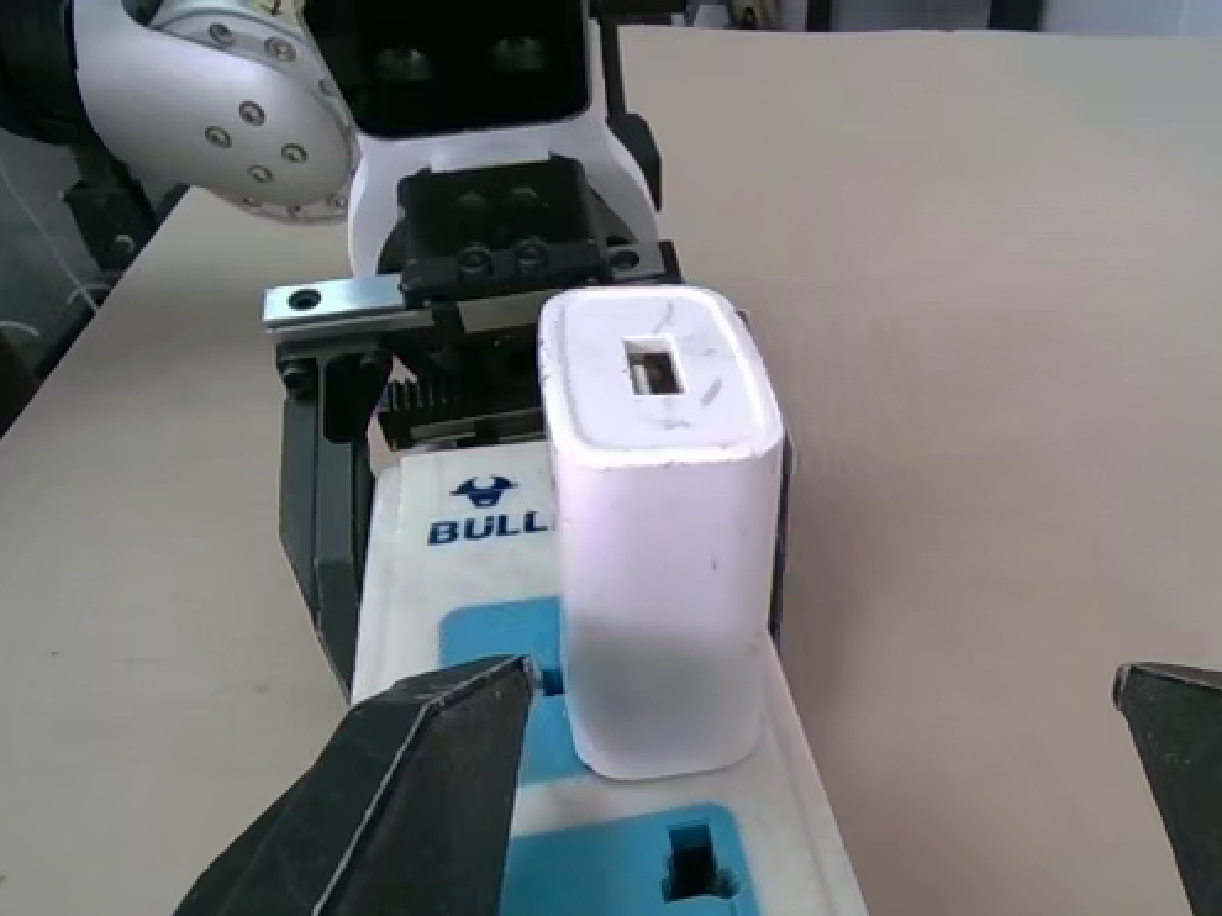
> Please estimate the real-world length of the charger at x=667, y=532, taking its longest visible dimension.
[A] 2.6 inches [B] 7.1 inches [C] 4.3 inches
A
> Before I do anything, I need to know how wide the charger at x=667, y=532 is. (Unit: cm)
2.6 centimetres
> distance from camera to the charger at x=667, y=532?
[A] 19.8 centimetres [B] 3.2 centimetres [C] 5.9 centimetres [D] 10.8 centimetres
D
